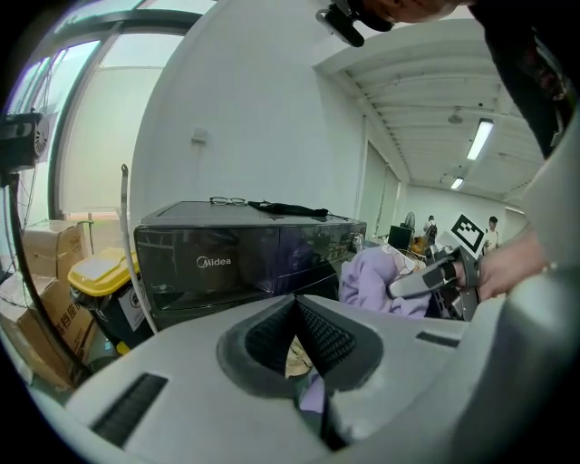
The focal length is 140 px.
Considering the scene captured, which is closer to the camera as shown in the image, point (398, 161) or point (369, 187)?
point (369, 187)

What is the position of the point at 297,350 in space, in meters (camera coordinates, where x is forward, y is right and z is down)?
(0.376, 0.020, 0.414)

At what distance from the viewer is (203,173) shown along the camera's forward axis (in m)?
0.698

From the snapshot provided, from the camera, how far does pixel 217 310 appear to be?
7.20 inches

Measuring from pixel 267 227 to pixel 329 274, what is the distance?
21.4 centimetres

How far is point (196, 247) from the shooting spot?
0.506 ft

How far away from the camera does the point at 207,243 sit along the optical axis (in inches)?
6.39

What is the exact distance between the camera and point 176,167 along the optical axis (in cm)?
59.4

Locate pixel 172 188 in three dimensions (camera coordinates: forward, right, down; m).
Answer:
(0.610, -0.671, -0.227)

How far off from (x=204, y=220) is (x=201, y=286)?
0.094m

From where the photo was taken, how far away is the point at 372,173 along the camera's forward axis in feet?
7.808

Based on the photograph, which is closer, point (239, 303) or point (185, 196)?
point (239, 303)

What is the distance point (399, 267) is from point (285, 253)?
17.8 cm

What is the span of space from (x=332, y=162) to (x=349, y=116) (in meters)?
0.800

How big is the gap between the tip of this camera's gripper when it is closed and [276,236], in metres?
0.121

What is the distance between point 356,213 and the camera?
189.6cm

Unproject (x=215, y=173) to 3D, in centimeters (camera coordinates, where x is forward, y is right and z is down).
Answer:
(74.0, -46.9, -34.1)

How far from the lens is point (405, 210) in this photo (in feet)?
12.910

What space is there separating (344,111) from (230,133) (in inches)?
57.90

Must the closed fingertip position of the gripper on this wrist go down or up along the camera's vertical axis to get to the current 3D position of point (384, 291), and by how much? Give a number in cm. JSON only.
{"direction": "down", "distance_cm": 3.0}

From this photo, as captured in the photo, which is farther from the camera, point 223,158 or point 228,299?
point 223,158

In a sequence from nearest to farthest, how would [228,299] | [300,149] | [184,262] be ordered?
[184,262]
[228,299]
[300,149]

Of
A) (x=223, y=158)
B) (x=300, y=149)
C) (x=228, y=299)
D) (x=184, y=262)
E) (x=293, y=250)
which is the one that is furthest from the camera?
(x=300, y=149)

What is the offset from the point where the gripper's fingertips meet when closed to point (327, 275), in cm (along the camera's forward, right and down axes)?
(21.6, 8.1, 6.4)

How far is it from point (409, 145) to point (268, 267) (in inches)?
151.55

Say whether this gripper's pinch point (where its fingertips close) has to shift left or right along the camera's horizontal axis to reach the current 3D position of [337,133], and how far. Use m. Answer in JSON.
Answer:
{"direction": "right", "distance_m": 0.507}

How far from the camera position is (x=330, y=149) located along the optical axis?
1304mm
